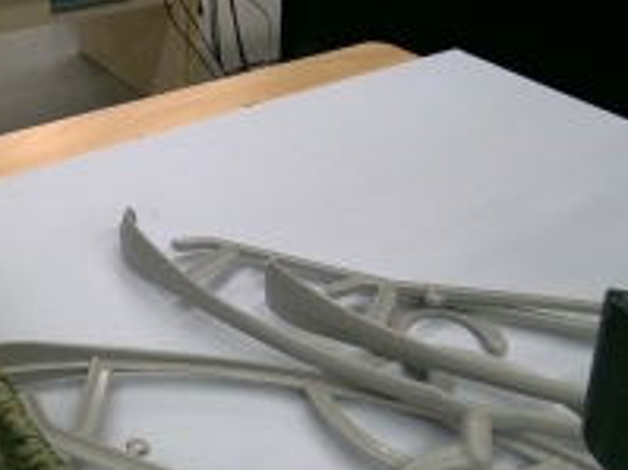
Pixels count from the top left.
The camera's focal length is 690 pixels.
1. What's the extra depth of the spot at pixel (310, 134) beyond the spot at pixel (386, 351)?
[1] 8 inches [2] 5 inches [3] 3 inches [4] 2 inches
1
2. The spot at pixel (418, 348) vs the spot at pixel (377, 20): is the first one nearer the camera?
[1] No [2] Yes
2
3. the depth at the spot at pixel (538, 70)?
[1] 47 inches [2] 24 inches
1
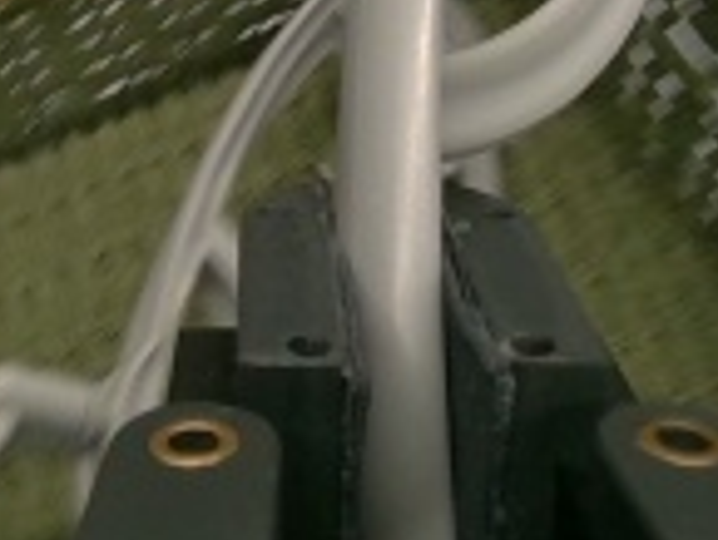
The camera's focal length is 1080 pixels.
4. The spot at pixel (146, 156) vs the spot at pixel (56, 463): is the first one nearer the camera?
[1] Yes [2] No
2
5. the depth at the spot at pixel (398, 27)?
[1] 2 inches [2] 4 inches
2
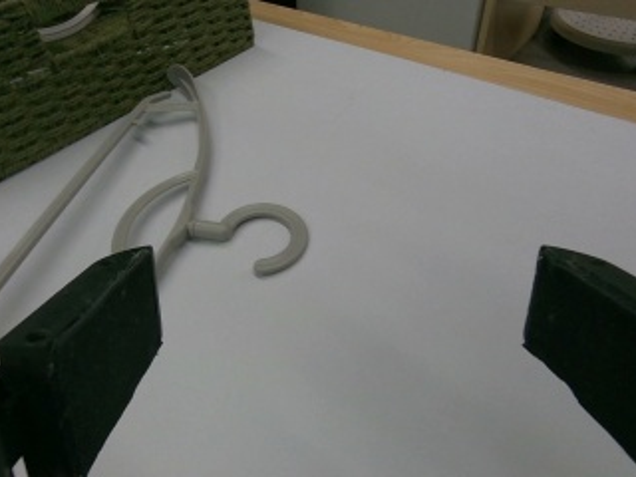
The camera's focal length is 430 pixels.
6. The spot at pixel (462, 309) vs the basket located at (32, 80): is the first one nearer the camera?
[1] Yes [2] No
1
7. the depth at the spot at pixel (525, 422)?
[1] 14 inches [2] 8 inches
2
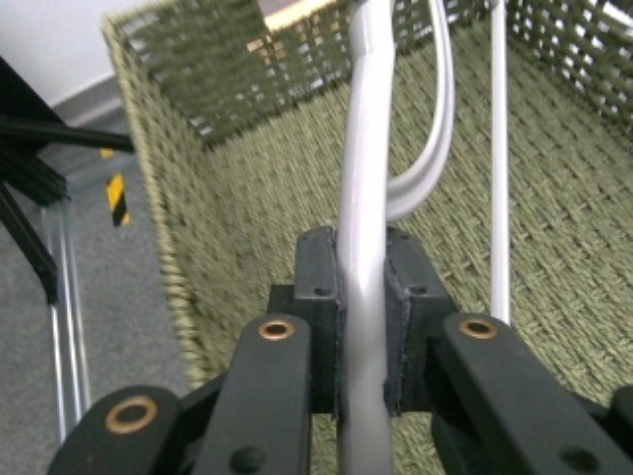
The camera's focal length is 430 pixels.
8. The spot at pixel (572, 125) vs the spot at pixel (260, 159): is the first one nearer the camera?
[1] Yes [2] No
1
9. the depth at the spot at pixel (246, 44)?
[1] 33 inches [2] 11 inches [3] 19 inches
2
